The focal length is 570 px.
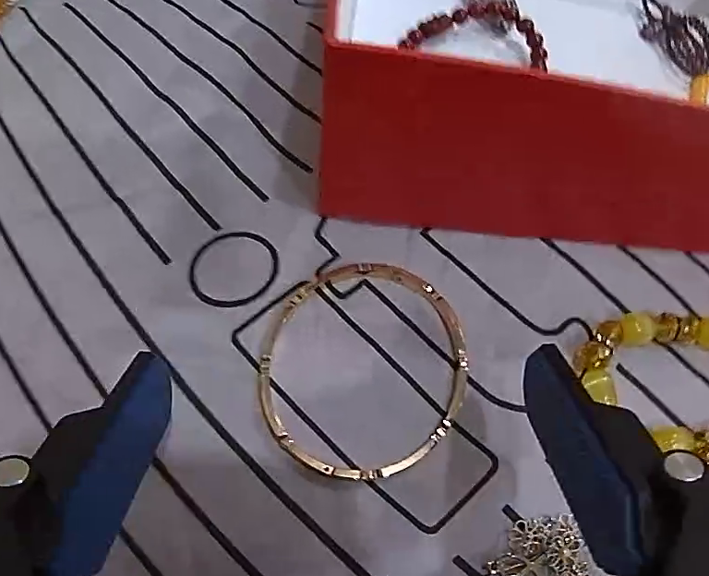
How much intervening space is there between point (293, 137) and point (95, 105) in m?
0.08

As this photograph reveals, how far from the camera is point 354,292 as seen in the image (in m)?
0.16

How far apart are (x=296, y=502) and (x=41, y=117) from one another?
16.2 cm

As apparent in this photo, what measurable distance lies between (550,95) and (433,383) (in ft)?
0.26

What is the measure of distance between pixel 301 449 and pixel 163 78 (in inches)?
5.75

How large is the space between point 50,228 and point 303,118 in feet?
0.31

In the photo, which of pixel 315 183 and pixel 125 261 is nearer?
pixel 125 261

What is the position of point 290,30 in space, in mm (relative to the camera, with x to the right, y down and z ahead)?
(-27, -106, 218)

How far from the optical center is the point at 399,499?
0.14 m

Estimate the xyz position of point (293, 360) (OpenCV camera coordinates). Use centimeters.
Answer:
(-1.6, 2.0, 15.1)

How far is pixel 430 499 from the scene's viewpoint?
0.14 meters

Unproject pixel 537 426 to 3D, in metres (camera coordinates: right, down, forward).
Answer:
(0.037, 0.029, 0.108)

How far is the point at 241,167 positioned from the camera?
181 mm

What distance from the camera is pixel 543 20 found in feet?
0.78

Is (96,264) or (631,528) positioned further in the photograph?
(96,264)

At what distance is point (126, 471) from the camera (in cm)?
8.7

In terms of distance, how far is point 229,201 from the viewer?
174 millimetres

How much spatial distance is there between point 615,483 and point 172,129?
173mm

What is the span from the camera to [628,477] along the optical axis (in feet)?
0.24

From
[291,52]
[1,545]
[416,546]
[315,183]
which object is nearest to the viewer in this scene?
[1,545]

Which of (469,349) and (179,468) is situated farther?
(469,349)

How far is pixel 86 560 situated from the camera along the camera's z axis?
0.07 meters

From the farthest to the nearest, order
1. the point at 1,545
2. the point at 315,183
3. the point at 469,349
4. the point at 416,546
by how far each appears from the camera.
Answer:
1. the point at 315,183
2. the point at 469,349
3. the point at 416,546
4. the point at 1,545
